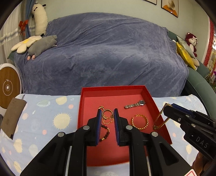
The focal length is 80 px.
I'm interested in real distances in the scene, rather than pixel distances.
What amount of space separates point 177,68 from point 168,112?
0.99m

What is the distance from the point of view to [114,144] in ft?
0.65

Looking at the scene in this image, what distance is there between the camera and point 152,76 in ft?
2.37

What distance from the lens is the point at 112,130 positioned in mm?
228

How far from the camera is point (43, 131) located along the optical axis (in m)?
0.19

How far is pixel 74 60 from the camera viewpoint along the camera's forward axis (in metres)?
0.63

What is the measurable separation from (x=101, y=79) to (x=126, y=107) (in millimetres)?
474

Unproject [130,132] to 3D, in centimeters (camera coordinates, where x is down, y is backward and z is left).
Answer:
(3.9, -7.1, -2.1)

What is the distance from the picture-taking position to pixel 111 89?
30.4cm

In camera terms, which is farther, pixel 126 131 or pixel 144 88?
pixel 144 88

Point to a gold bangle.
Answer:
(140,121)

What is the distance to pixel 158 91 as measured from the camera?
77.9 centimetres

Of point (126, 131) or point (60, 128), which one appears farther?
point (60, 128)

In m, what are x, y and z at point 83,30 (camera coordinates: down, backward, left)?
(-0.761, -0.815, 0.314)

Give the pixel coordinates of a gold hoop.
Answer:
(107, 112)

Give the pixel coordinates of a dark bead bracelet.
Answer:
[105, 132]

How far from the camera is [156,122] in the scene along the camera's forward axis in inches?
9.02

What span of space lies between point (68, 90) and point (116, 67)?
50.3 centimetres

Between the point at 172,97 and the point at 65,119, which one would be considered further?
the point at 172,97

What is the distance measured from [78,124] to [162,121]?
23.8 cm
